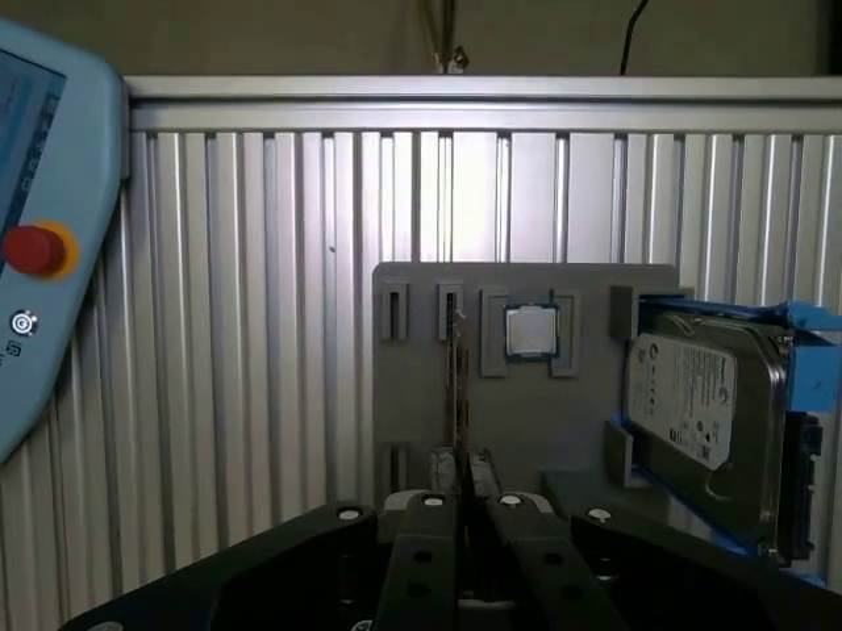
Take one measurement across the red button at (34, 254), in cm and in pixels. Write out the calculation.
Real size ≈ 2.8 cm
Edge pixels: (34, 226), (34, 274)
Apparent size = 274 − 226 = 48 px
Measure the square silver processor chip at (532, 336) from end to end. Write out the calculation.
Real size ≈ 3.5 cm
Edge pixels: (532, 305), (532, 359)
Apparent size = 359 − 305 = 54 px
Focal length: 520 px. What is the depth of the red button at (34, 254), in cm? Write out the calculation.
Distance = focal length × real size / apparent size = 520 × 2.8 / 48 = 30.3 cm
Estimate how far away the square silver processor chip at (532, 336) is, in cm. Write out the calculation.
Distance = focal length × real size / apparent size = 520 × 3.5 / 54 = 33.7 cm
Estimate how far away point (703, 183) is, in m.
0.348
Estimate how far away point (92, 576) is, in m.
0.376
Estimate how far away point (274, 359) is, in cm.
35.9
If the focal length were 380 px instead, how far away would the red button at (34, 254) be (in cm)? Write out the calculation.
Distance = focal length × real size / apparent size = 380 × 2.8 / 48 = 22.2 cm
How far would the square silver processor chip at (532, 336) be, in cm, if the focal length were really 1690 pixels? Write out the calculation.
Distance = focal length × real size / apparent size = 1690 × 3.5 / 54 = 109.5 cm
